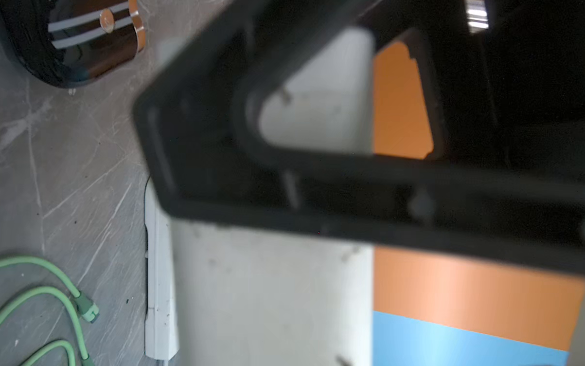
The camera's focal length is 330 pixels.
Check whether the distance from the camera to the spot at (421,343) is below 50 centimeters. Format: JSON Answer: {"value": false}
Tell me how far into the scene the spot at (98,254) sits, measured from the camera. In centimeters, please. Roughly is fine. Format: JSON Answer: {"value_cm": 23}
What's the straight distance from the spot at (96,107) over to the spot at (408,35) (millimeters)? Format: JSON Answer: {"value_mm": 196}
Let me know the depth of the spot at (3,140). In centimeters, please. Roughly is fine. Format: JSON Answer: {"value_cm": 15}
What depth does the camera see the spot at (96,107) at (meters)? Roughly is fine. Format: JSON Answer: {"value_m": 0.21}
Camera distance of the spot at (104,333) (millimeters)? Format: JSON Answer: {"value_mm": 255}
